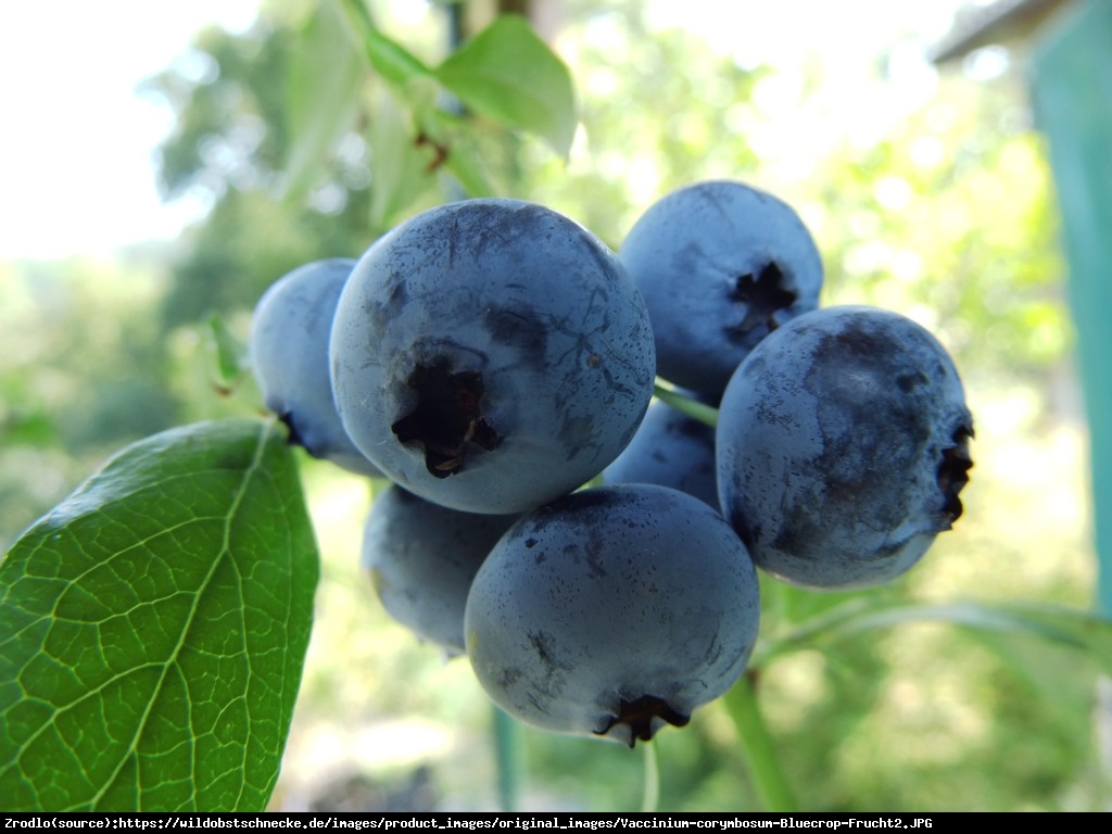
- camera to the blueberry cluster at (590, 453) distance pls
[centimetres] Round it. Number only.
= 7
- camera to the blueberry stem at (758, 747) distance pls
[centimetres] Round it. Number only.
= 10
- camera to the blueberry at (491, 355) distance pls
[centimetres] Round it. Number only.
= 7
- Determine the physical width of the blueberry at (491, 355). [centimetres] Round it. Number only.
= 2
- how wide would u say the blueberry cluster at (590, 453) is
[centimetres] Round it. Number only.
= 4
